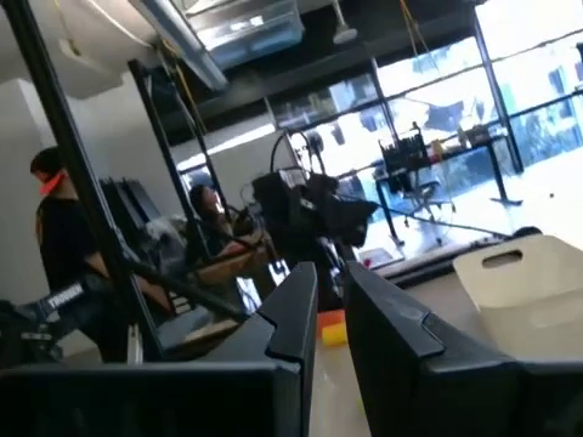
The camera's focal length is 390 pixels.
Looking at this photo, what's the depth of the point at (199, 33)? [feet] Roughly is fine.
11 feet.

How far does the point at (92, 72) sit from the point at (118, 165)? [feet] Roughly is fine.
3 feet.

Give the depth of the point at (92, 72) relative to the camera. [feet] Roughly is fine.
13 feet.

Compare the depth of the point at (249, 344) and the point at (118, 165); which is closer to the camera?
The point at (249, 344).

